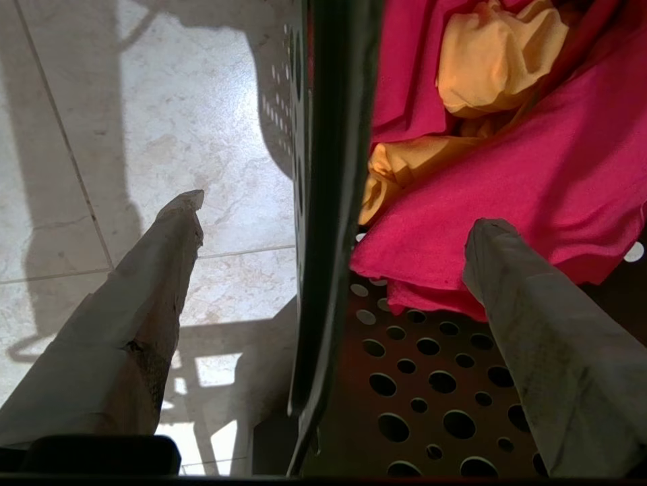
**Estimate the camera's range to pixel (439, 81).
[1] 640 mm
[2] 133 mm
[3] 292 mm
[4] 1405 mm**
[3]

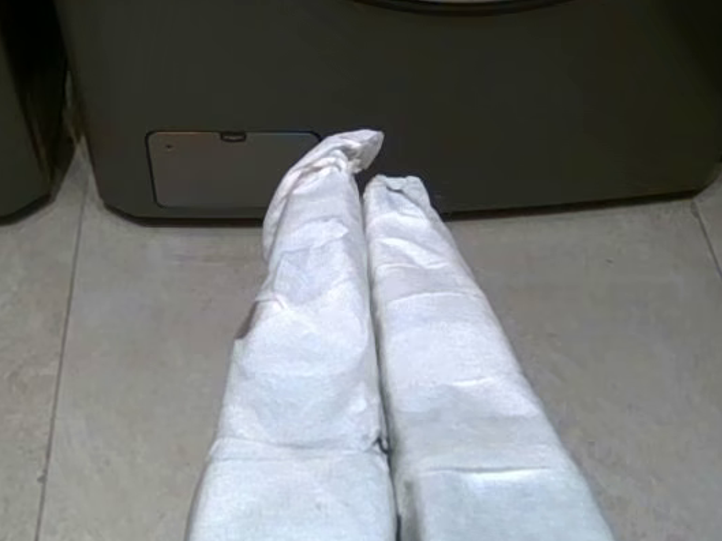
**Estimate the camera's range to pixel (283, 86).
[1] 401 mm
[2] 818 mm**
[2]

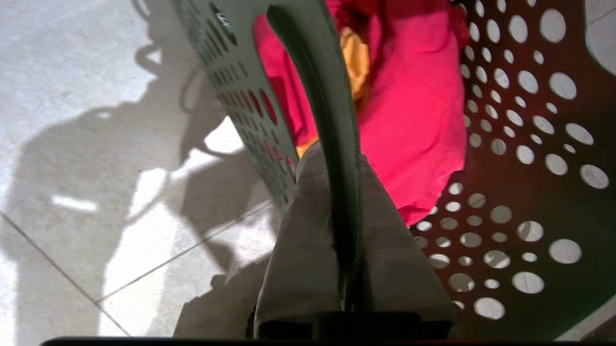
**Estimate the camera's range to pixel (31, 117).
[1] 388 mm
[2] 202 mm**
[1]

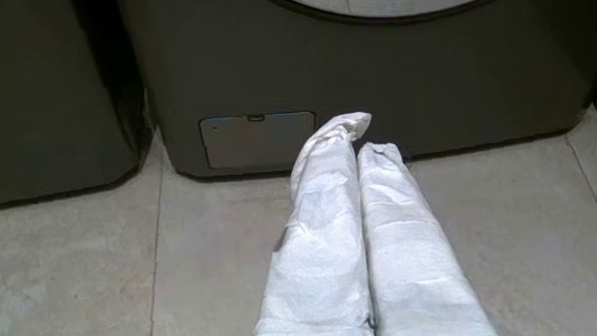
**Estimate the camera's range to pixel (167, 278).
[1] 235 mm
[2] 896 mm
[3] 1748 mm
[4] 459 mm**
[2]

